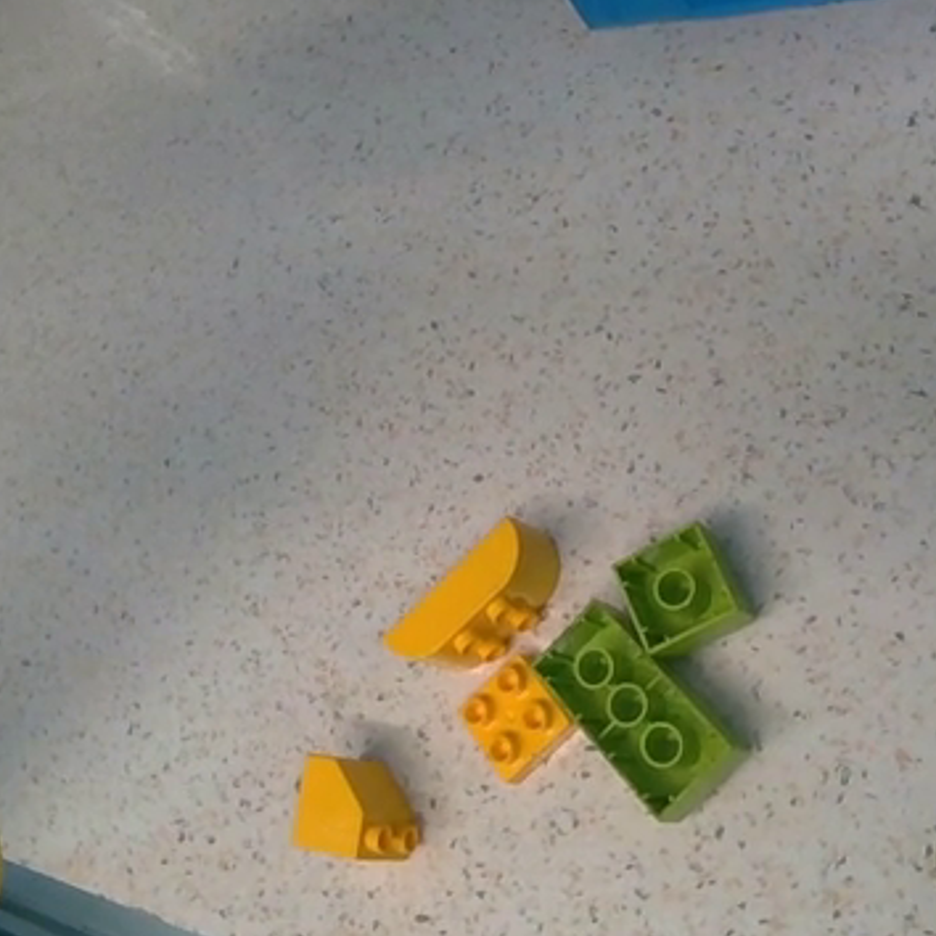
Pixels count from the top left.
Operator: is the lego seen at 495,593 on the right of the claw?
Robot: yep
Operator: Looking at this image, would you say the green brick seen at 643,720 sits within 0.3 metres of the gripper's fingertips in a direct line?
Robot: yep
